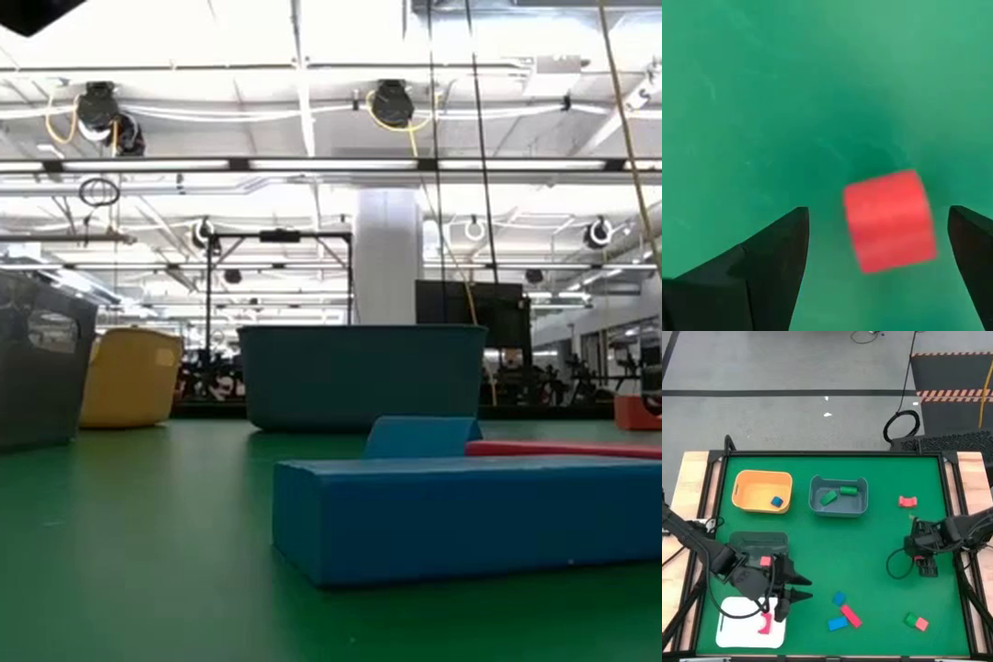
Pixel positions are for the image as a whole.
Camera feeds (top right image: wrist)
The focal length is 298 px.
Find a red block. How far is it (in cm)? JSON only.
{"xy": [889, 221], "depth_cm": 8.9}
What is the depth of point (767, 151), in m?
0.112
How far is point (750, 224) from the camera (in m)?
0.118
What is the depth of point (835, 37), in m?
0.104
